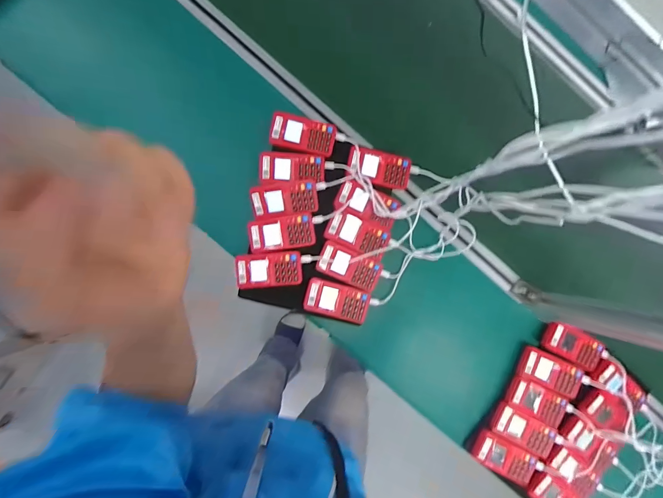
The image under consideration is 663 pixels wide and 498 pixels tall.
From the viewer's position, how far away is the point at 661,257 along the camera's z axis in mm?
611

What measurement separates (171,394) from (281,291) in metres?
0.34

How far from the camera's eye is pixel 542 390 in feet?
2.22

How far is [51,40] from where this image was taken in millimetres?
611

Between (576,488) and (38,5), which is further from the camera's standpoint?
(576,488)

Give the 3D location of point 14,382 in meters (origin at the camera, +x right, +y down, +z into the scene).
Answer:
(-0.843, 0.353, 0.902)

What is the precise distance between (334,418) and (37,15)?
2.951 ft

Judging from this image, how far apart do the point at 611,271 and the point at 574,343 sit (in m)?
0.16

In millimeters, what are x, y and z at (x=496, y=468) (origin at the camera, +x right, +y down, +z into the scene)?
(317, 419, 653)

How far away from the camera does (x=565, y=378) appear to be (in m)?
0.69

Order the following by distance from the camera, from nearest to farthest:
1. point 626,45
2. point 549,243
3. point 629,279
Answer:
point 626,45 < point 629,279 < point 549,243

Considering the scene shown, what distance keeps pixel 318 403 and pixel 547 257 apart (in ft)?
2.03

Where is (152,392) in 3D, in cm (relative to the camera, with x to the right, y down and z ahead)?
(-16.5, 13.2, 31.4)

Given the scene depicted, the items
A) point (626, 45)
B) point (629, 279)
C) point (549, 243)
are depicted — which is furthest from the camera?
point (549, 243)

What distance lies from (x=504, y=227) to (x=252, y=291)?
1.962 feet

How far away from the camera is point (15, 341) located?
31.51 inches

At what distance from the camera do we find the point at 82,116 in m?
0.68

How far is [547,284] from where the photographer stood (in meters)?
0.76

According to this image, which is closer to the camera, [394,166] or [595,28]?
[595,28]

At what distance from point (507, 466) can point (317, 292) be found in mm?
500

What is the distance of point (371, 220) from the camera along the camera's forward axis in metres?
0.66

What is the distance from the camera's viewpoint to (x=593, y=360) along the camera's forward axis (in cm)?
69.2

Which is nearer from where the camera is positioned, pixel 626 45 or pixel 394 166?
pixel 626 45
